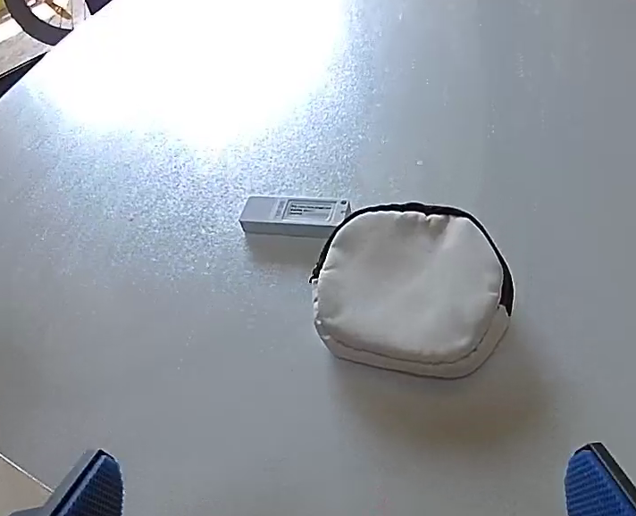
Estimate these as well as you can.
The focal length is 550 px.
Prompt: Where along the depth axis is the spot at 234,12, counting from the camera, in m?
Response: 0.487 metres

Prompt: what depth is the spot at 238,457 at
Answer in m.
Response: 0.215 metres

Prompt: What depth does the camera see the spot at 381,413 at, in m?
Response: 0.217 metres

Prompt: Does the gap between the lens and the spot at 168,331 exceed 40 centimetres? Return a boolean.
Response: false

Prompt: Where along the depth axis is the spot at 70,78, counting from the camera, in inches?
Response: 18.8 inches

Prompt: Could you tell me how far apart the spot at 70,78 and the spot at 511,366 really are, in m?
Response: 0.470 metres

